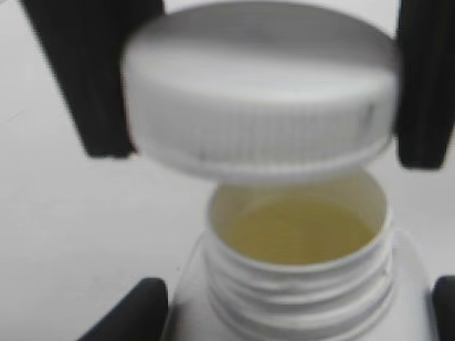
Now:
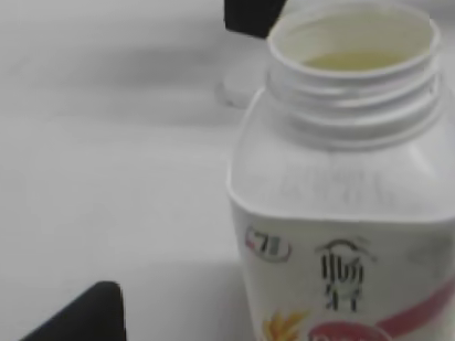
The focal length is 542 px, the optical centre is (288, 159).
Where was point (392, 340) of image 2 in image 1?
out of view
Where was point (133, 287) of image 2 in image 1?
out of view
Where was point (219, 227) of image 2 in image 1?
out of view
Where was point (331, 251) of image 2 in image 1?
out of view
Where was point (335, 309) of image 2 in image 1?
out of view
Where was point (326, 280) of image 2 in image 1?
out of view
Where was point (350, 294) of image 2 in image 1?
out of view
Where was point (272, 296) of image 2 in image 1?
out of view
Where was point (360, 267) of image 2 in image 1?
out of view
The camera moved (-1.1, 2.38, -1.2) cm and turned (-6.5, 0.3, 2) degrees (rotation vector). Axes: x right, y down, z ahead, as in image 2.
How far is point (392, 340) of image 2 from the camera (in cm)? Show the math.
Same point in image 1: out of view, so can't triangulate
Depth ≈ 13.3 cm
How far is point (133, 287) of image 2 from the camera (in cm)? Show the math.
Same point in image 1: out of view, so can't triangulate
Depth ≈ 21.4 cm
